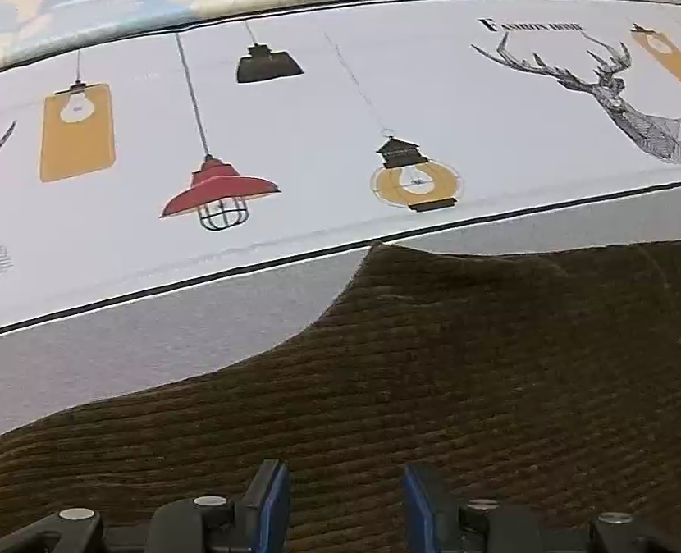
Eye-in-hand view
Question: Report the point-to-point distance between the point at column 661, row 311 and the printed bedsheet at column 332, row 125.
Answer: around 0.277 m

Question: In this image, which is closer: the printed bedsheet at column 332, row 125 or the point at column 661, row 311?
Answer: the point at column 661, row 311

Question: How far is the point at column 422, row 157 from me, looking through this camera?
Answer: around 0.450 m

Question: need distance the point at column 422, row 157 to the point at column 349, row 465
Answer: around 0.257 m

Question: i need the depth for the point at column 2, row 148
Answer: around 0.444 m

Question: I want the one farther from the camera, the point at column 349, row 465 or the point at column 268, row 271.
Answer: the point at column 268, row 271

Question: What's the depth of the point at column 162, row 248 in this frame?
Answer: around 0.382 m

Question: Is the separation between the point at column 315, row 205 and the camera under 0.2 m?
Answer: no

